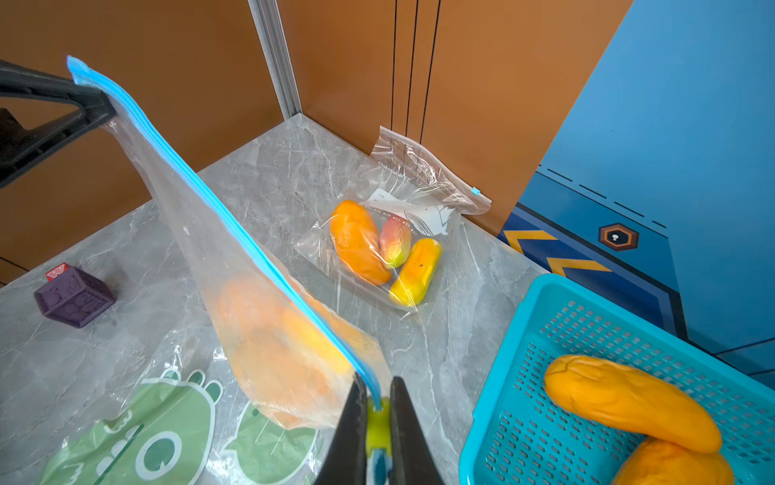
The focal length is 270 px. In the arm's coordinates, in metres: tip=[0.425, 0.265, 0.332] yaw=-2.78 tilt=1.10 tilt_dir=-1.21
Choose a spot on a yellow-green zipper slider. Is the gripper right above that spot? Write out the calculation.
Yellow-green zipper slider: at (377, 423)
Where the gripper would land: (379, 437)
Gap right in the image ≈ -0.001 m
Gap up in the image ≈ -0.010 m, after correcting for the viewing angle (in raw pixels, the point is above the landing spot)
Image right, in the arm's axes = (cos(yaw), sin(yaw)) = (cos(-2.78), sin(-2.78)) = (-0.935, -0.354)
Image up, in the arm's axes = (-sin(yaw), cos(yaw)) = (0.354, -0.935)
Move = gap right × image right + gap up × image up = -0.001 × (-0.935, -0.354) + (-0.010) × (0.354, -0.935) = (-0.003, 0.010) m
Target = tip + move = (0.425, 0.265) + (-0.003, 0.010) = (0.422, 0.275) m
Length of the move = √((-0.003)² + 0.010²) = 0.010 m
Lined up (within 0.02 m)? 0.010 < 0.02, so yes
